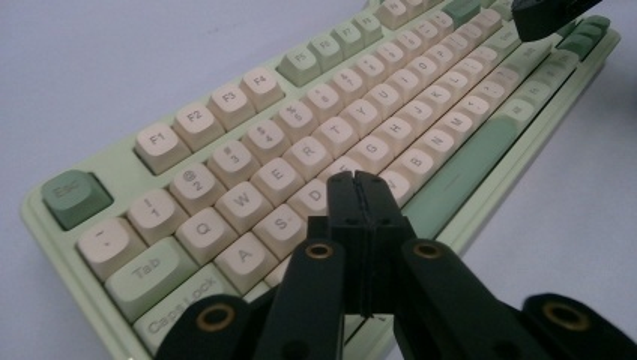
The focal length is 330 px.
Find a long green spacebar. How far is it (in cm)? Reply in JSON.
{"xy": [434, 204], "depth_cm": 14.2}
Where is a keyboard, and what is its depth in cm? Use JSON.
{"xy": [415, 98], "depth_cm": 18.0}
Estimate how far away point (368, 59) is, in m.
0.185
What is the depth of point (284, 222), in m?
0.130
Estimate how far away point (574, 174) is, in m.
0.191
